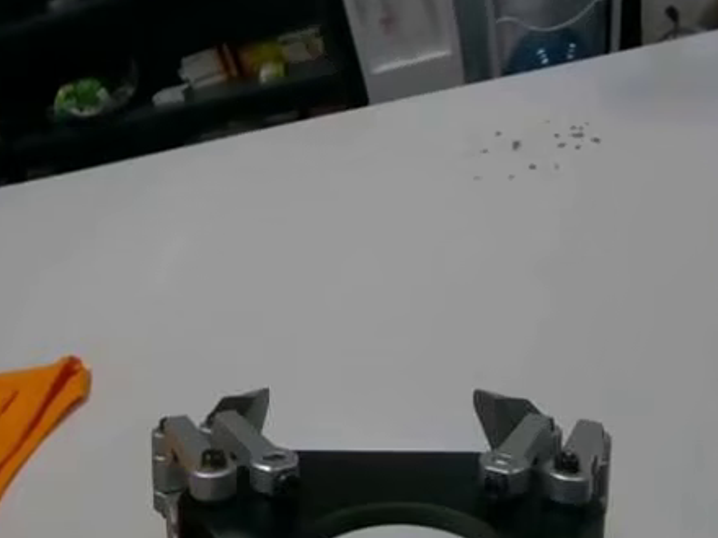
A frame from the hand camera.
At what distance from the camera does pixel column 276, row 4 appear? (Unit: meters) Round it. Leave out the unit.

1.82

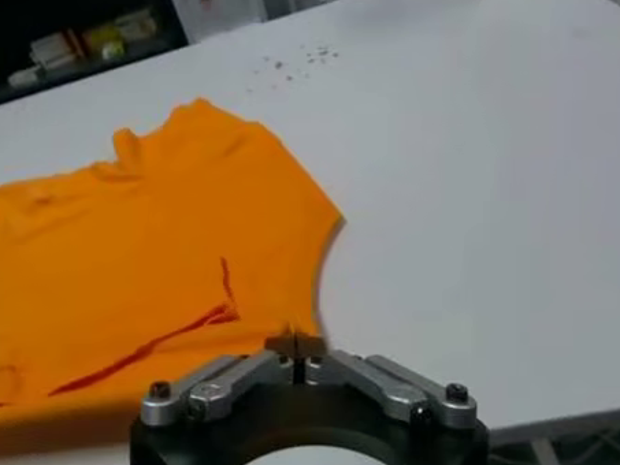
At what distance from the camera does pixel column 315, row 271 appear? (Unit: meters) Round it. Leave out the unit.

0.31

